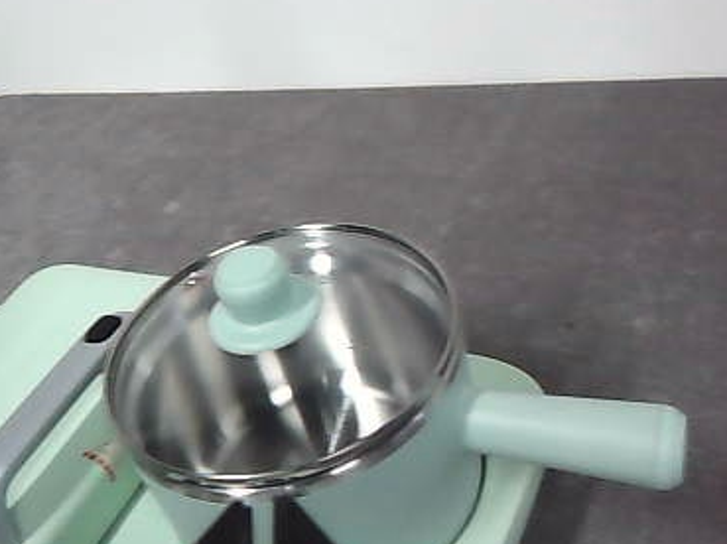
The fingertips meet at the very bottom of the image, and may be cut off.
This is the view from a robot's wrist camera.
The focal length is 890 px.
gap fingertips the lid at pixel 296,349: 24.5 centimeters
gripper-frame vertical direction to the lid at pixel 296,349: down
